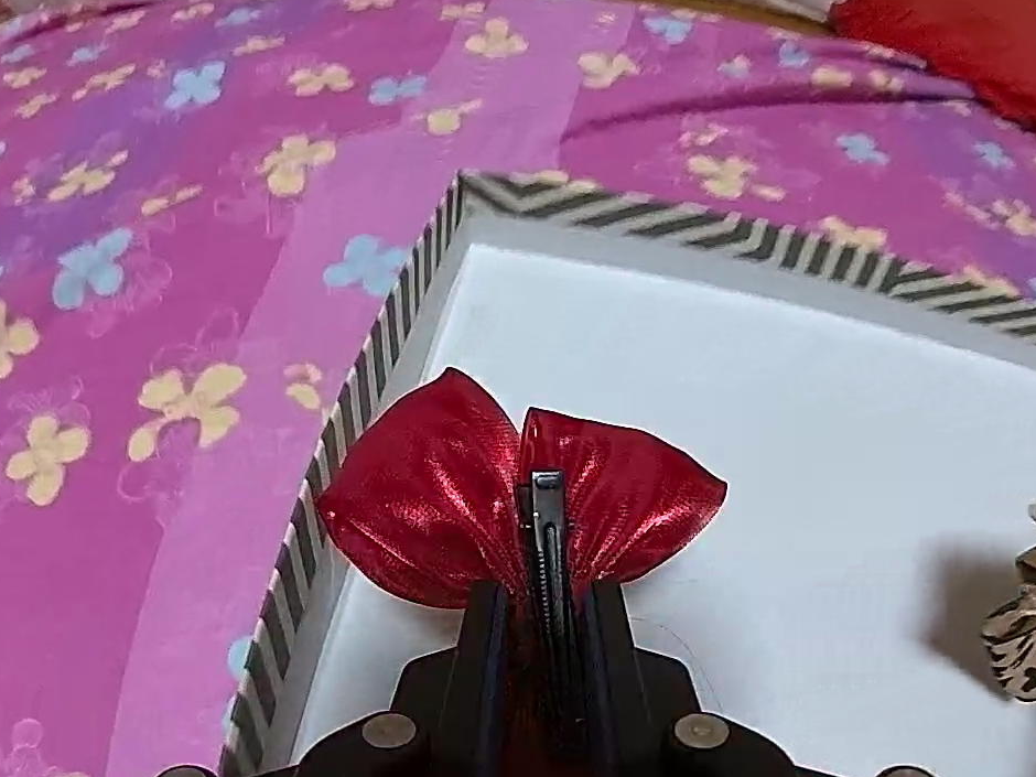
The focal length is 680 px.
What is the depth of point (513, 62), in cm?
38.2
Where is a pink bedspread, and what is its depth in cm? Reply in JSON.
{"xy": [42, 410], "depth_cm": 20.8}
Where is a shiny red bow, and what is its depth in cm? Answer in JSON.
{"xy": [422, 505], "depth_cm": 12.8}
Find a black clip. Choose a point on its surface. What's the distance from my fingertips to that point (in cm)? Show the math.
Where the fingertips would meet: at (547, 604), depth ≈ 13.1 cm
Black clip: at (545, 495), depth ≈ 12.5 cm
Forward = object depth - fingertip depth = 12.5 - 13.1 = -0.6 cm
Right of the fingertips ≈ -0.1 cm
Down from the fingertips ≈ -2.2 cm
Straight-line distance = √(forward² + right² + down²) = √((-0.6)² + (-0.1)² + (-2.2)²) = 2.3 cm
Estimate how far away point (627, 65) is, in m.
0.379
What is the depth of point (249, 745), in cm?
12.9
